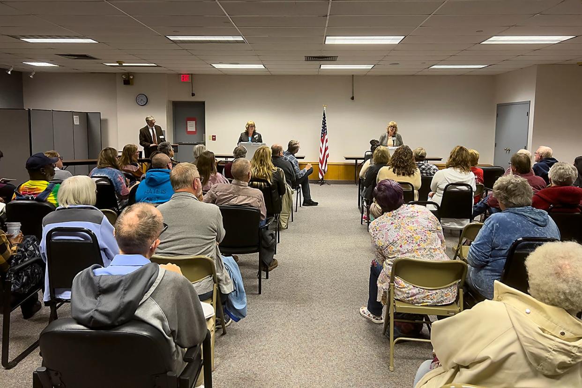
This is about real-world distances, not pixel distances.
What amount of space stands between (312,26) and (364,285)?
3684 millimetres

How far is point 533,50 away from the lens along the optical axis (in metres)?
8.03

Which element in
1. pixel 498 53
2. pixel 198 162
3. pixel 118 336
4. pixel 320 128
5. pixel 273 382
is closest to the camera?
pixel 118 336

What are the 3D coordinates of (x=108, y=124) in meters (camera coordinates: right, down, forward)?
(-5.29, -2.02, 12.99)

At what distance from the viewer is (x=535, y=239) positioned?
2.62m

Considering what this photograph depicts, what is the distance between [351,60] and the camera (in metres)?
9.43

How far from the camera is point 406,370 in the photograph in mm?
2914

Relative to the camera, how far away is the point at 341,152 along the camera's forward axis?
1299cm

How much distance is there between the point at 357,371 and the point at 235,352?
857 mm

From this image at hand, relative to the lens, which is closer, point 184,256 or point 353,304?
point 184,256

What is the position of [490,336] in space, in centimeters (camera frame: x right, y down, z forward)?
(65, 46, 145)

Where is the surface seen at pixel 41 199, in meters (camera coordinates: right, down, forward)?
(-2.11, 0.05, 3.79)

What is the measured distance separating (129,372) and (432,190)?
4.94 metres

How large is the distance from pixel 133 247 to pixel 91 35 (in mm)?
6500

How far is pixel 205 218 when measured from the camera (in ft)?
9.89

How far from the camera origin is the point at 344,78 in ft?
41.2

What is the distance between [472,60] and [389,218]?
298 inches

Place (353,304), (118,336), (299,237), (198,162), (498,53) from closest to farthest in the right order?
(118,336)
(353,304)
(198,162)
(299,237)
(498,53)

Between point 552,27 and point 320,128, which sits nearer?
point 552,27

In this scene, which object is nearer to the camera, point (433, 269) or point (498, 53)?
point (433, 269)

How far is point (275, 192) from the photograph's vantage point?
17.8 ft

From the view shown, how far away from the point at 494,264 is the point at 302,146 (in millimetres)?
10267

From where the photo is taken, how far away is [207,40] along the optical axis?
24.4ft
